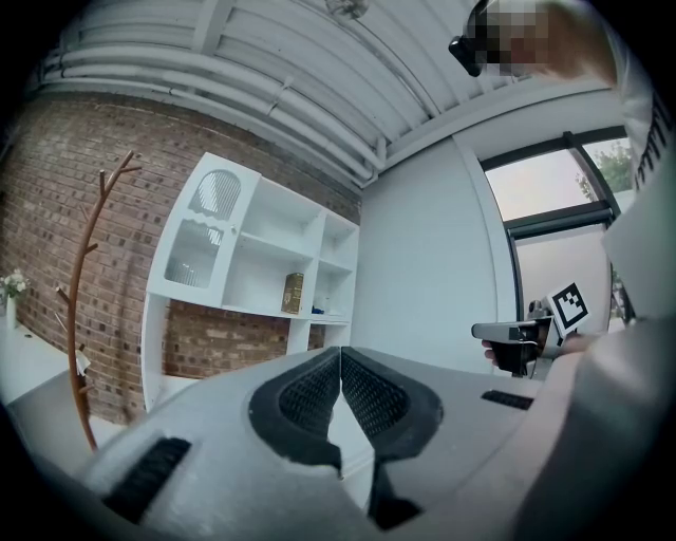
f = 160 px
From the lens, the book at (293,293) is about 83 centimeters away.
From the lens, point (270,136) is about 105 centimeters away.
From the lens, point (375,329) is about 117 centimeters away.
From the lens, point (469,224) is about 81 centimeters away.
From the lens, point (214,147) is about 78 centimeters away.
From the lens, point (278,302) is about 91 centimeters away.
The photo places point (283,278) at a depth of 95 centimeters.
